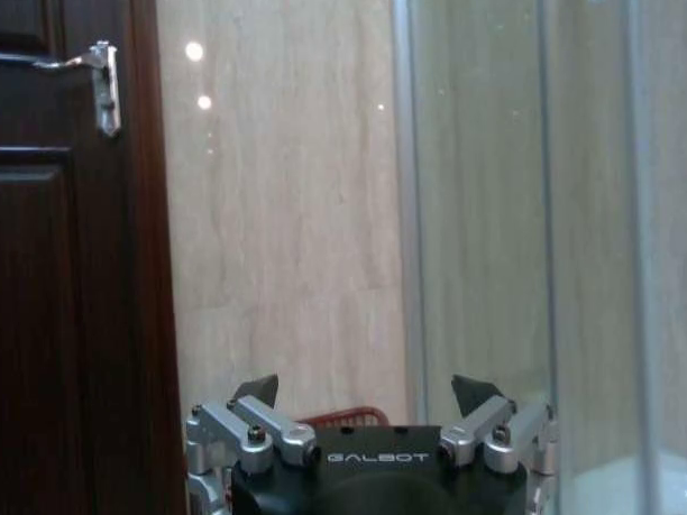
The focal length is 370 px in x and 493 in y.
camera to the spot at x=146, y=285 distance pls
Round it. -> Approx. 68 cm.
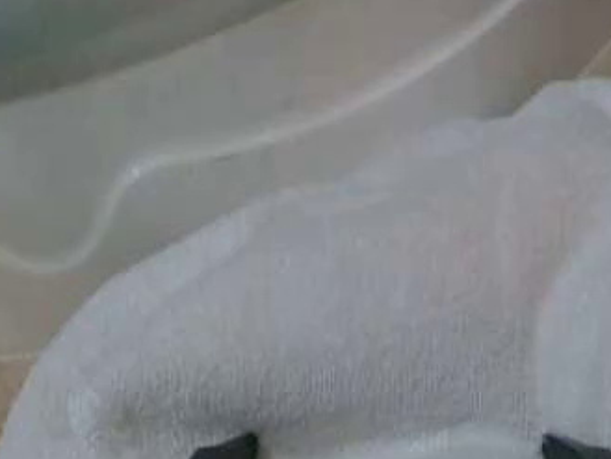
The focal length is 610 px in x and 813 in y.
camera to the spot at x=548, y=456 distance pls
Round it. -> Approx. 19 cm.
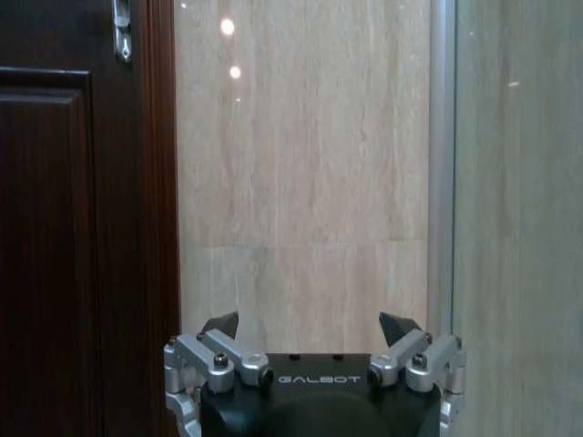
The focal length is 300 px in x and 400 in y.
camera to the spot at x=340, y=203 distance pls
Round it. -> Approx. 56 cm.
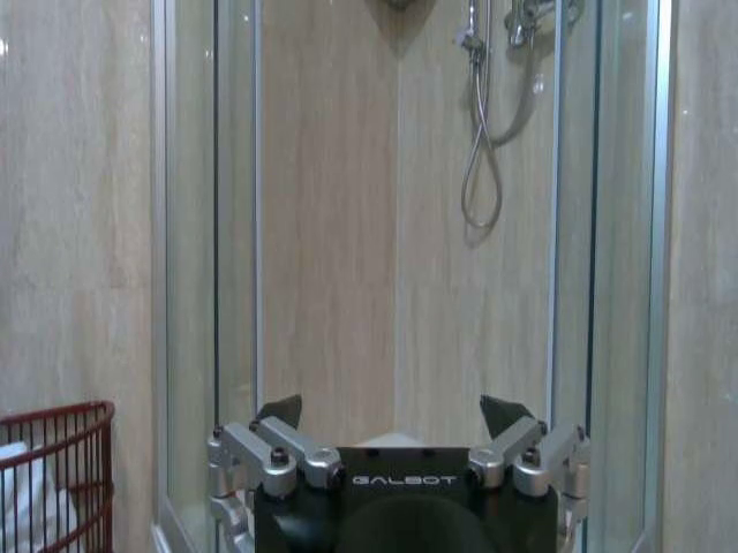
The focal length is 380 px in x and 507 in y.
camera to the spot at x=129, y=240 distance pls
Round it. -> Approx. 65 cm.
